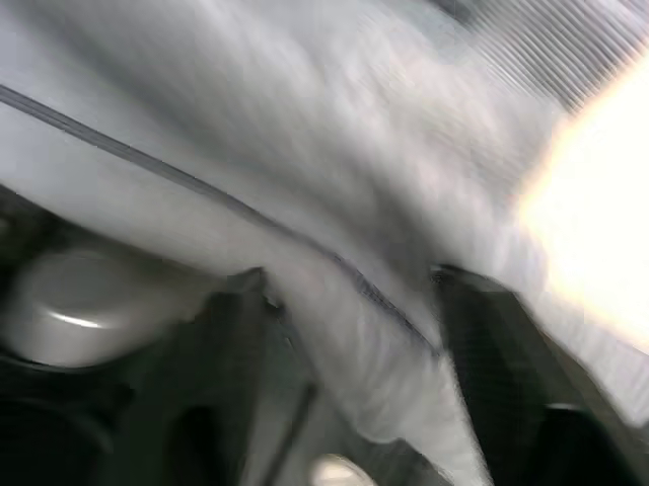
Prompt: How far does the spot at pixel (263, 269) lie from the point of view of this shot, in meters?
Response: Approximately 0.103 m.

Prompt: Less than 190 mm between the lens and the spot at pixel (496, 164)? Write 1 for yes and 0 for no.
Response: 1

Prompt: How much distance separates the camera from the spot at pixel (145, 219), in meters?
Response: Somewhere near 0.107 m.

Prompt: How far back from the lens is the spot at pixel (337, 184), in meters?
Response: It's roughly 0.093 m from the lens.

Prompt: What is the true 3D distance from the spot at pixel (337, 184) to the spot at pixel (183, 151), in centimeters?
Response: Approximately 4.0 cm.

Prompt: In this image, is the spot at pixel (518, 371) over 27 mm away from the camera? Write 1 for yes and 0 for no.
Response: 1

